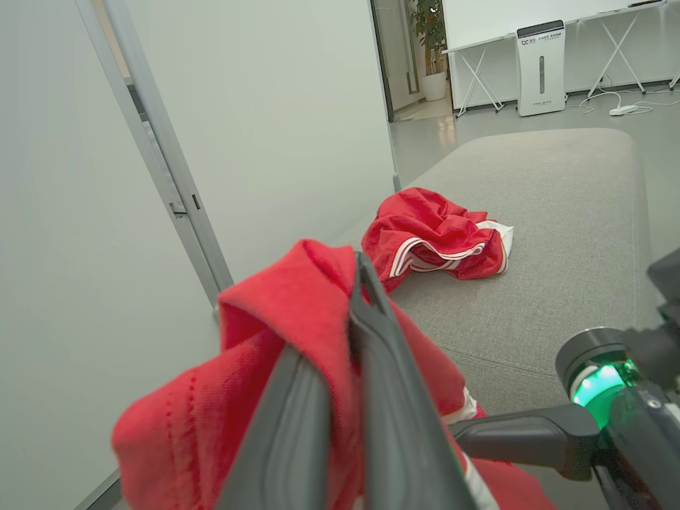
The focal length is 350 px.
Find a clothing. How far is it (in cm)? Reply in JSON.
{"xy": [428, 236], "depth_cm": 47.6}
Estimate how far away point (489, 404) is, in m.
0.387
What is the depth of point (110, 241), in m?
0.642
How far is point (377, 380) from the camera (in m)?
0.063
